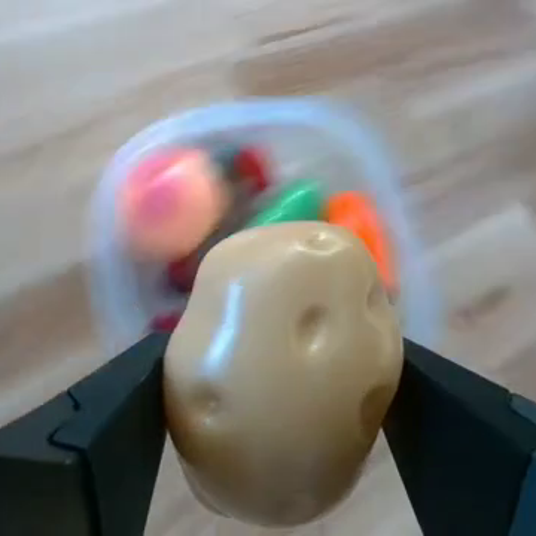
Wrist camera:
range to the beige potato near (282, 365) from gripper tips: 3.0cm
